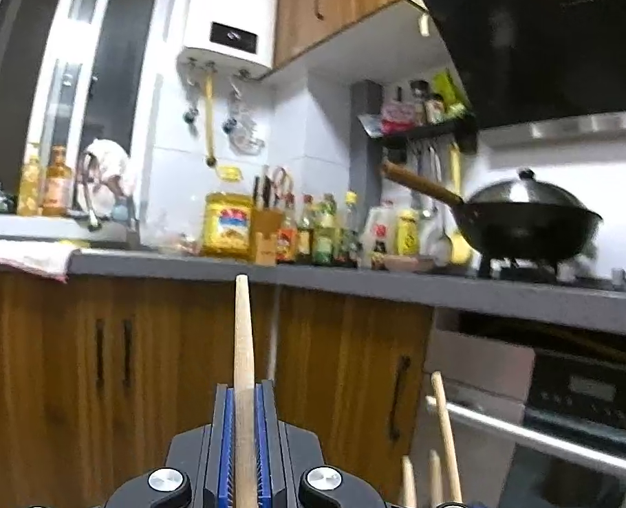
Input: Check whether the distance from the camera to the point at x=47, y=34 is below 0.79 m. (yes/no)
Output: no
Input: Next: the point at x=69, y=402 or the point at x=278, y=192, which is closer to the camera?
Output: the point at x=69, y=402
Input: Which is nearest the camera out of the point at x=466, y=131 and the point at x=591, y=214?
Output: the point at x=591, y=214
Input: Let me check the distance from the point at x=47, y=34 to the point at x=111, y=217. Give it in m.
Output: around 0.89 m
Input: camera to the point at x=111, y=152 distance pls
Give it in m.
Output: around 1.14 m
